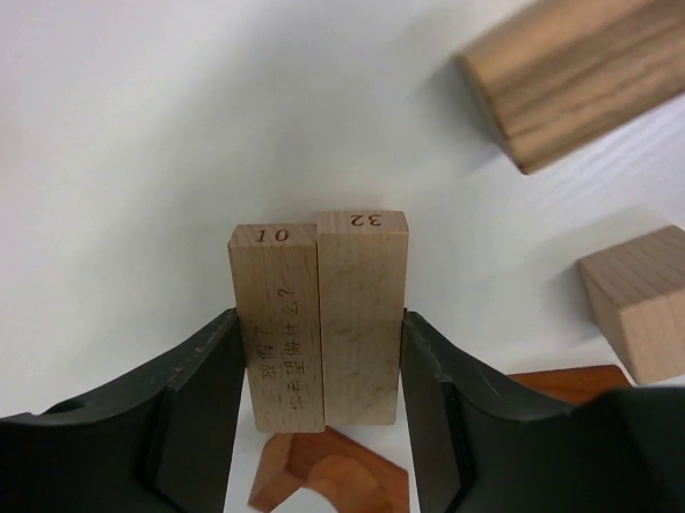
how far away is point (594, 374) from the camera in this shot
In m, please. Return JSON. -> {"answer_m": 0.159}
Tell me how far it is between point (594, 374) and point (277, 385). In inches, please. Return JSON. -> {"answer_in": 4.4}
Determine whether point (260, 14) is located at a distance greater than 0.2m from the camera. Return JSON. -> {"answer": false}
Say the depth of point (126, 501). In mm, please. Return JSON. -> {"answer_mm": 66}
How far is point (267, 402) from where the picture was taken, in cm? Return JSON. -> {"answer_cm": 15.0}
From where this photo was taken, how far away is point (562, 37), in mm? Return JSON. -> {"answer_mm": 92}
